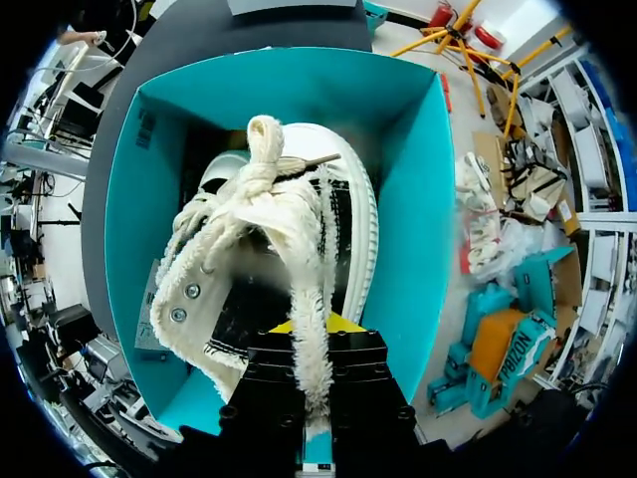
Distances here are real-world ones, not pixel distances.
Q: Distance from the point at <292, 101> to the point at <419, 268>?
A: 20.5 cm.
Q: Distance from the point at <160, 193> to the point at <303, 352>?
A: 24.5 cm.
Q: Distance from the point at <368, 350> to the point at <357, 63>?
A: 19.1 cm.
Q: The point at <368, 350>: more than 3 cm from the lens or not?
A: Yes.
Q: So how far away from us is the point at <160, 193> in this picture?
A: 19.8 cm.
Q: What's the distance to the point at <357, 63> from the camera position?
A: 12.4 cm.
